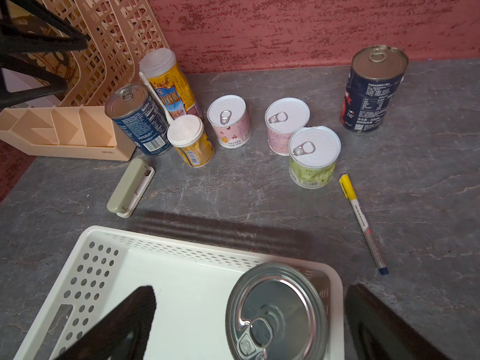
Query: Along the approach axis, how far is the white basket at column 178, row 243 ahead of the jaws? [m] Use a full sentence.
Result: Measured along the approach axis, the fingertips are short of the white basket at column 178, row 243 by 0.136 m.
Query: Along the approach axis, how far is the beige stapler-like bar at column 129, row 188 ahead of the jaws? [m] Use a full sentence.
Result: Measured along the approach axis, the fingertips are short of the beige stapler-like bar at column 129, row 188 by 0.268 m.
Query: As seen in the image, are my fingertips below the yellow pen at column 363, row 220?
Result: Yes.
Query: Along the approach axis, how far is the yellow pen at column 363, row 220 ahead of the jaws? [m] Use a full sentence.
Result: Measured along the approach axis, the fingertips are short of the yellow pen at column 363, row 220 by 0.181 m.
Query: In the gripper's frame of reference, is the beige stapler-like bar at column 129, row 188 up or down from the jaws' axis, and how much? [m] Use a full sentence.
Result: In gripper coordinates, the vertical correction needed to align with the beige stapler-like bar at column 129, row 188 is 0.092 m down.
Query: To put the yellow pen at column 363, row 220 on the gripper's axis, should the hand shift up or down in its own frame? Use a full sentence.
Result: To aim directly at the yellow pen at column 363, row 220, the end effector must shift, in its own frame, down.
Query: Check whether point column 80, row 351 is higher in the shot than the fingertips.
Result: No.
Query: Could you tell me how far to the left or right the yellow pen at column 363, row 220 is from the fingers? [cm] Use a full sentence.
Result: The side-to-side move that centers the gripper on the yellow pen at column 363, row 220 is 16.5 cm right.
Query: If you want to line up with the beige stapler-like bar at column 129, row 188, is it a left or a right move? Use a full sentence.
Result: With the gripper as reference, the beige stapler-like bar at column 129, row 188 sits to the left.
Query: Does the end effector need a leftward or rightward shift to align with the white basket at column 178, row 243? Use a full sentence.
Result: Relative to the end effector, the white basket at column 178, row 243 falls on the left.
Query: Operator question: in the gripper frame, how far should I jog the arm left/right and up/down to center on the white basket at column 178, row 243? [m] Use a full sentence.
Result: The sideways and vertical offset from the gripper's axis to the white basket at column 178, row 243 is 0.087 m left and 0.093 m down.
